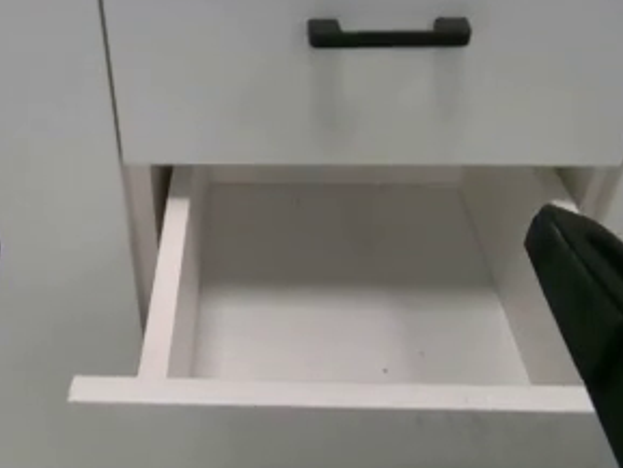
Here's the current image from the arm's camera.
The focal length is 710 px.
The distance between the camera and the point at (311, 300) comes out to 65.8 cm.
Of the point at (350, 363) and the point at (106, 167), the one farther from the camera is the point at (350, 363).
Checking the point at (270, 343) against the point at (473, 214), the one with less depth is the point at (270, 343).
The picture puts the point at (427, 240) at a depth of 72.8 cm.
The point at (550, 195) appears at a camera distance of 58.8 cm.
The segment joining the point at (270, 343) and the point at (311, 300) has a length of 6.4 cm.
